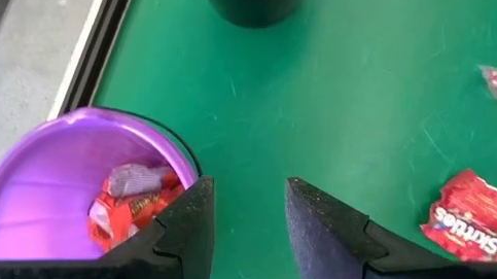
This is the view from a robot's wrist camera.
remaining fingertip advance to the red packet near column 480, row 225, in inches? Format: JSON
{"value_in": 6}

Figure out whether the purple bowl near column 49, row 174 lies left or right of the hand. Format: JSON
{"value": "left"}

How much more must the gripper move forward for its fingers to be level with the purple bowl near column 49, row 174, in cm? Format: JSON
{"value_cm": 14}

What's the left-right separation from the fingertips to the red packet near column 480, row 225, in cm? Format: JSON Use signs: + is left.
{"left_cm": -22}

